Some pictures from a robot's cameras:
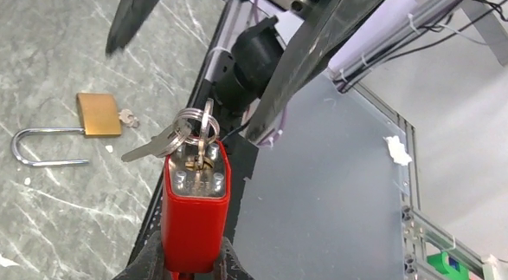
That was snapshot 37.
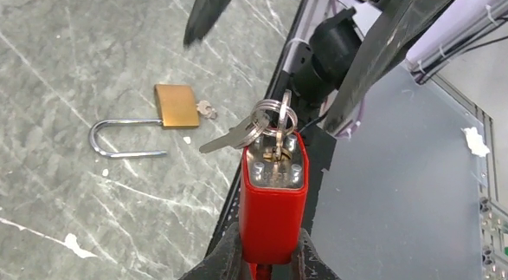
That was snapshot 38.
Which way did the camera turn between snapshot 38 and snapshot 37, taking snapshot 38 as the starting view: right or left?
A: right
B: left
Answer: A
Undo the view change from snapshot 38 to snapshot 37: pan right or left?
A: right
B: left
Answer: B
